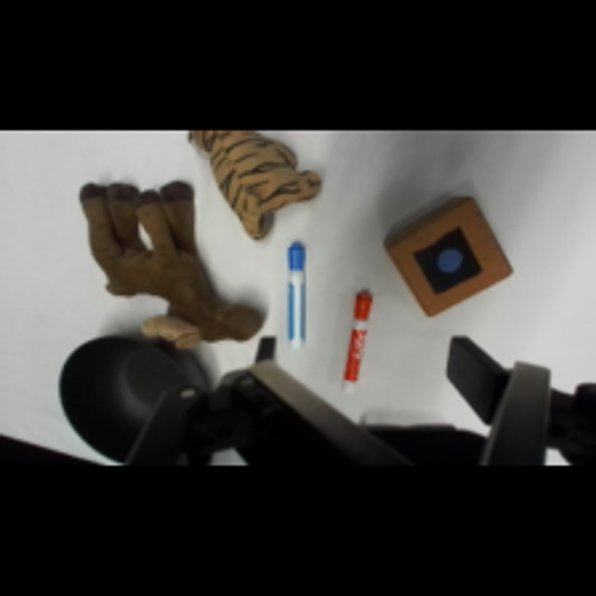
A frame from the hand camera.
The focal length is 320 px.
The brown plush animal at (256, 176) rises 0.077 m from the table.
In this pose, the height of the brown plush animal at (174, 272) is 0.058 m.
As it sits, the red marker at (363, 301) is 0.019 m tall.
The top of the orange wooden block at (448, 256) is 0.039 m above the table.
